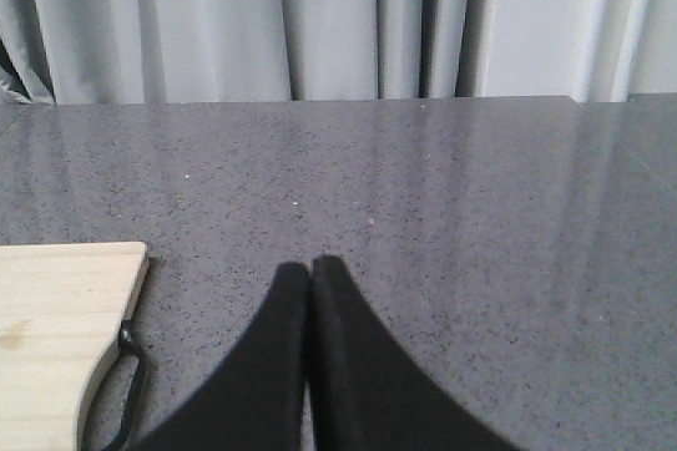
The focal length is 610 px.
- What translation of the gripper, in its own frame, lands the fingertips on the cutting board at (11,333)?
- left 0.185 m, down 0.175 m, forward 0.219 m
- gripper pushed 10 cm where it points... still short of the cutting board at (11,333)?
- yes
